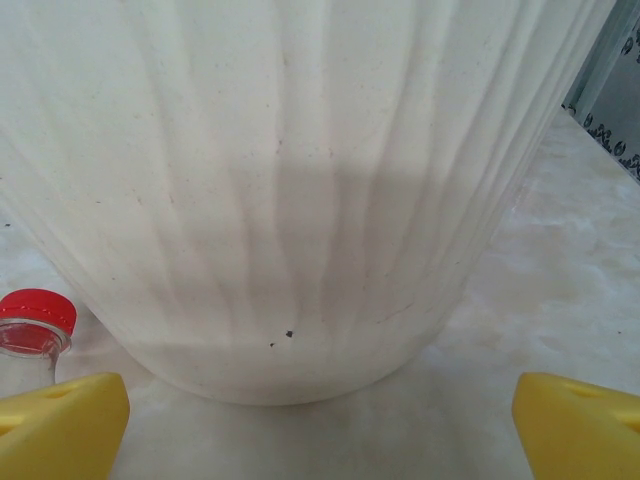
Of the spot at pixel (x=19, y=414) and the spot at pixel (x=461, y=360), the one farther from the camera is the spot at pixel (x=461, y=360).
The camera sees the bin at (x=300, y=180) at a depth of 7.8 centimeters.
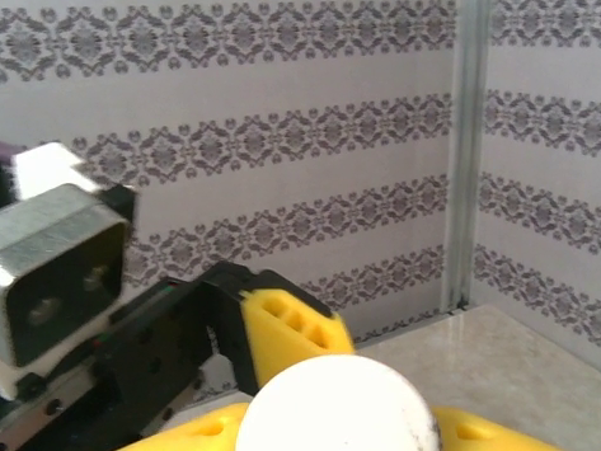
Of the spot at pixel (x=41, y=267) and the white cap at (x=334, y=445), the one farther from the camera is the spot at pixel (x=41, y=267).
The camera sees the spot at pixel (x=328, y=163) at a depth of 74.0 centimeters.
